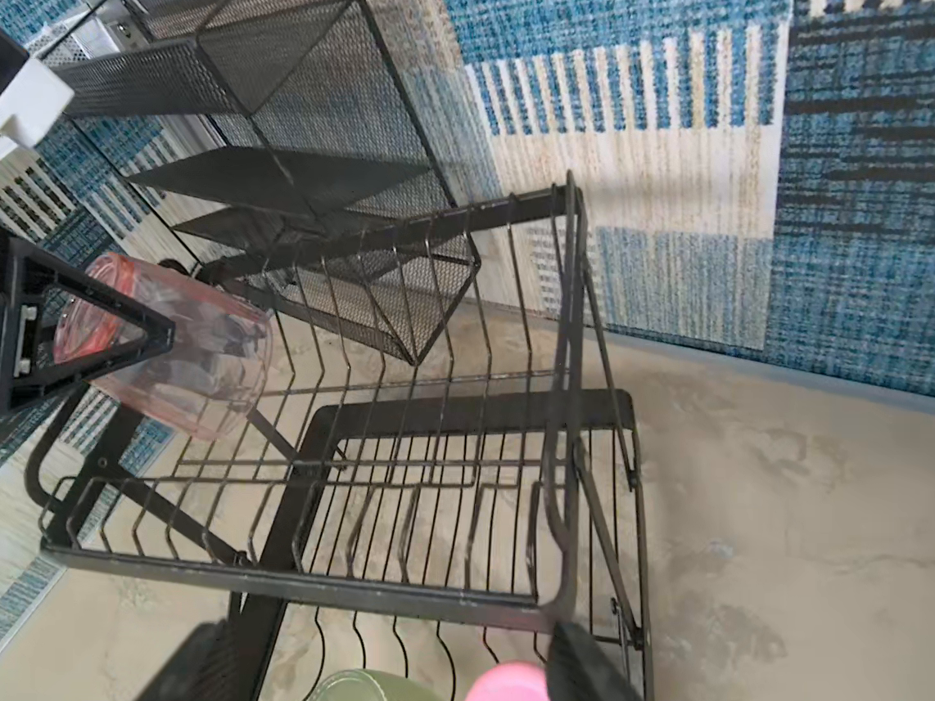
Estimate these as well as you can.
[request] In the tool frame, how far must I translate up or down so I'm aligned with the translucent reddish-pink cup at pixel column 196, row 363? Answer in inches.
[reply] 2.2 down
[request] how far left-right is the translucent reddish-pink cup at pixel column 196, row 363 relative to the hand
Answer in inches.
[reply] 4.0 left
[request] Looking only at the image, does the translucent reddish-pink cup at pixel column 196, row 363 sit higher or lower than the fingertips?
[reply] higher
